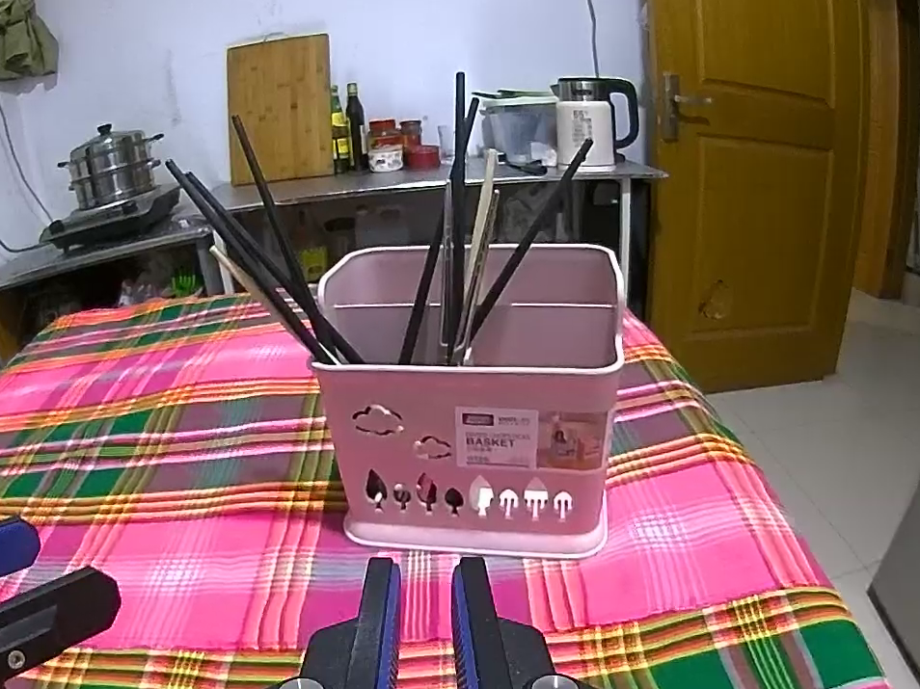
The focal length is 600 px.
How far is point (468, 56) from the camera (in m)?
1.51
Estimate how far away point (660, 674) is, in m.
0.23
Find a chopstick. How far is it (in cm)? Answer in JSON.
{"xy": [497, 287], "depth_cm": 28.2}
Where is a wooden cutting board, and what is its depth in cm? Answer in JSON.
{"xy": [277, 83], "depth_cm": 147.2}
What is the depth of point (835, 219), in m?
1.48
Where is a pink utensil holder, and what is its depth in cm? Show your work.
Pixel: (485, 457)
Edge pixels: (323, 400), (615, 400)
Size in the image = 615 - 323 = 292 px
Physical size ≈ 13.7 cm
Depth = focal length * physical size / size in the image = 600 * 13.7 / 292 = 28.2 cm
